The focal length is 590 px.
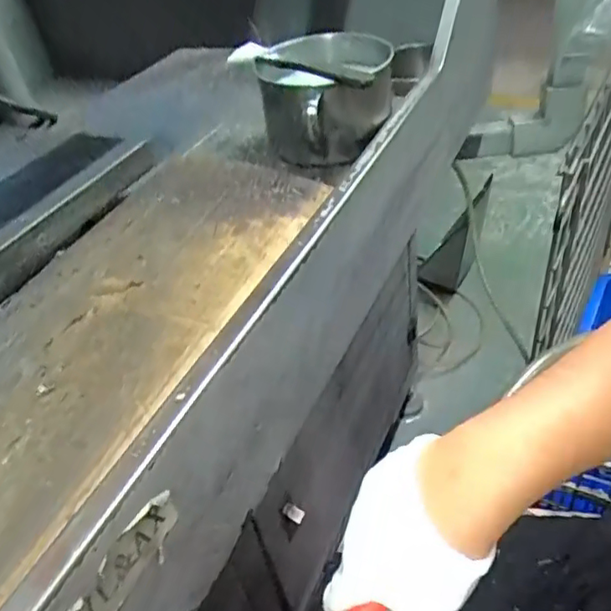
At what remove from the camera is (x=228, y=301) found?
1.356ft

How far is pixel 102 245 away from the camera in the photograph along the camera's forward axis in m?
0.462

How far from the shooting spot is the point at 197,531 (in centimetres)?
36.8

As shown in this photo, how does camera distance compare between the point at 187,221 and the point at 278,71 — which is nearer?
the point at 187,221

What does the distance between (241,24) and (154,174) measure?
477 mm

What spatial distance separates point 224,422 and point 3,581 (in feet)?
0.459

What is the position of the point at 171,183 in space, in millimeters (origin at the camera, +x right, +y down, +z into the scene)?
(-122, -111, 532)

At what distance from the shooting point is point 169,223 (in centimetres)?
48.3

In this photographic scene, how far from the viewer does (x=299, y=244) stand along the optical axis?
1.430 feet

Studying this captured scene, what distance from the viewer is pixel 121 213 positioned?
507 millimetres

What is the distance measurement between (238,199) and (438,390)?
1027 mm

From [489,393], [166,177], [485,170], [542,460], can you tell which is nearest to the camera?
[542,460]

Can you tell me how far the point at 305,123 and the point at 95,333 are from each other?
0.877 feet

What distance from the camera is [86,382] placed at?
0.371 metres

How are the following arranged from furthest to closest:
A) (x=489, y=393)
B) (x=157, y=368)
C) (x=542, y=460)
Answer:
(x=489, y=393), (x=157, y=368), (x=542, y=460)

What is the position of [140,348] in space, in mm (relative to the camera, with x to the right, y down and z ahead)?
(-108, 28, 384)

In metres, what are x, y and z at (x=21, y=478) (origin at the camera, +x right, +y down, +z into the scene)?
(-0.158, 0.096, 0.325)

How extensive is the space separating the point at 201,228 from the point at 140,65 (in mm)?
860

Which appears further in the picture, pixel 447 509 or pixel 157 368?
pixel 157 368

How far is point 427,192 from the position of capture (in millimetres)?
1270

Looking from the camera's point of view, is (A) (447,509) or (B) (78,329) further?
(B) (78,329)

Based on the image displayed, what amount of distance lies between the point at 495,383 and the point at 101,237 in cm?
121.1

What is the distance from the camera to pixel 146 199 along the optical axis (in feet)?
1.682
